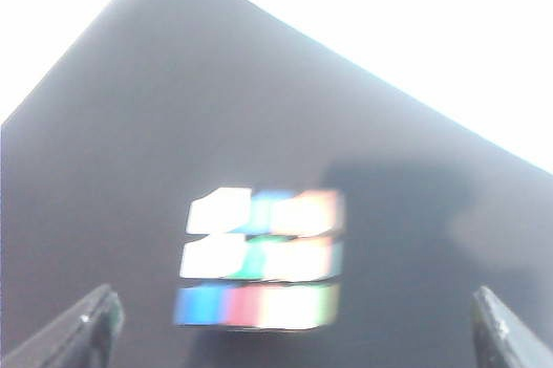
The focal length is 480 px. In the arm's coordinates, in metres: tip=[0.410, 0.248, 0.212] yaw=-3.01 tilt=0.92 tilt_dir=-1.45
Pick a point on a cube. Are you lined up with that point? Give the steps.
Cube: pixel (263, 258)
Going straight down, the gripper lands at: (319, 305)
Gap right in the image ≈ -0.026 m
Gap up in the image ≈ 0.020 m
Image right, in the arm's axes = (cos(yaw), sin(yaw)) = (cos(-3.01), sin(-3.01)) = (-0.991, -0.131)
Image up, in the arm's axes = (-sin(yaw), cos(yaw)) = (0.131, -0.991)
Move = gap right * image right + gap up * image up = -0.026 * (-0.991, -0.131) + 0.020 * (0.131, -0.991) = (0.028, -0.016) m
Target = tip + move = (0.410, 0.248) + (0.028, -0.016) = (0.438, 0.232) m
Length of the move = sqrt(0.028^2 + (-0.016)^2) = 0.032 m
Lined up (within 0.02 m)? 0.032 >= 0.02, so no
